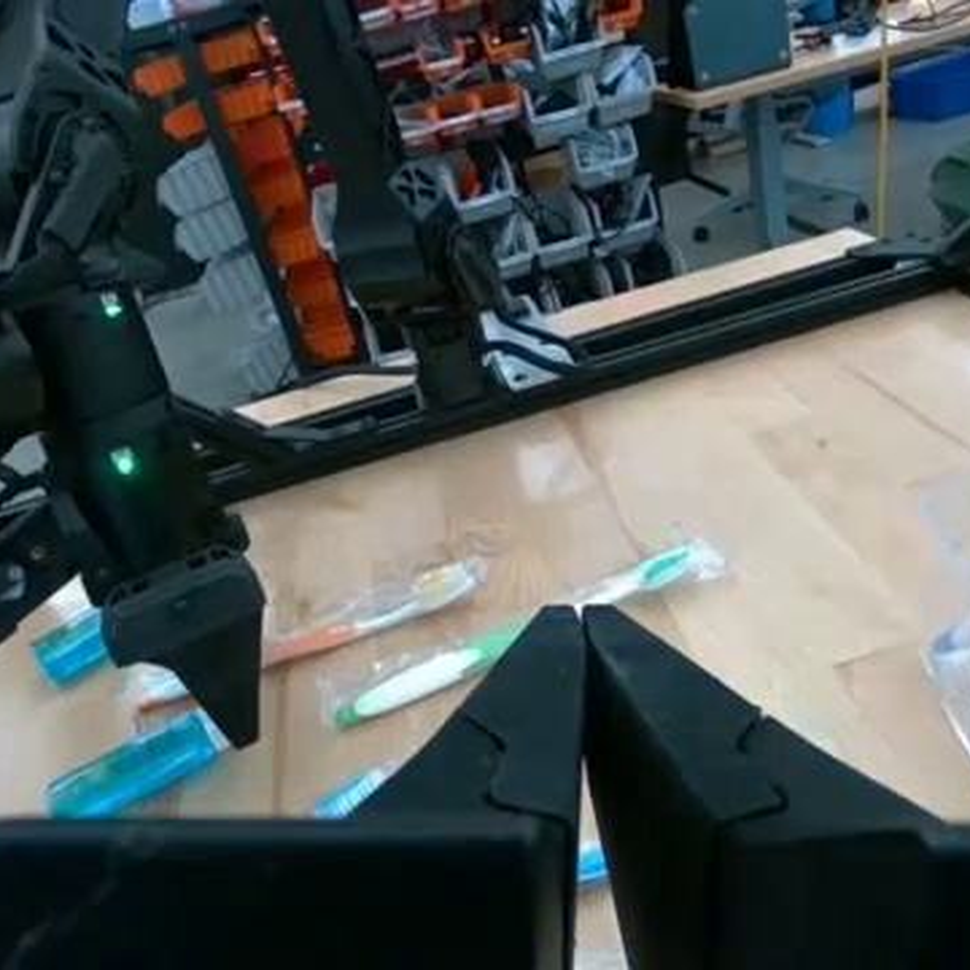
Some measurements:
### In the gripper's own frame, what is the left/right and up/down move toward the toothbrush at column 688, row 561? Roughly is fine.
Right by 0.08 m / down by 0.13 m

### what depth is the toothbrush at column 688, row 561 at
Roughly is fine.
Approx. 0.43 m

